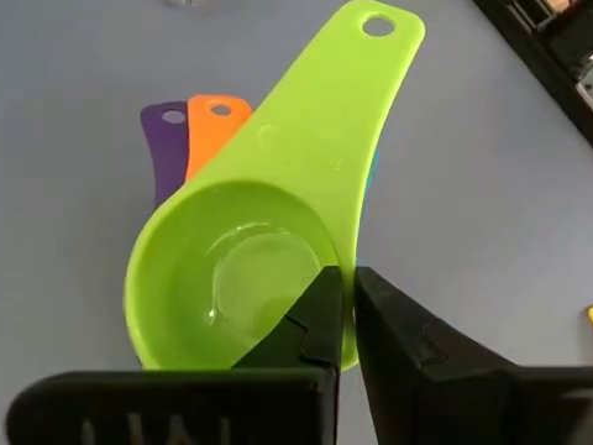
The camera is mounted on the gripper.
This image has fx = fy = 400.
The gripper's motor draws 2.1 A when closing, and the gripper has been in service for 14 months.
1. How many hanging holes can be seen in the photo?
Three holes
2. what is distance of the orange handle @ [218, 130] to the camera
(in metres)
0.168 m
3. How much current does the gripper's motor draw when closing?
2.1 A
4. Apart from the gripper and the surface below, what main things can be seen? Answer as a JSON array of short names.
["green measuring cup", "purple handle", "orange handle", "dark object in the top right corner", "small yellow object at the right edge"]
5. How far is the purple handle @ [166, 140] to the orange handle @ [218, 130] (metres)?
0.023 m
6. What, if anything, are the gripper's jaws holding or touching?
The jaws are gripping the side of the green measuring cup.
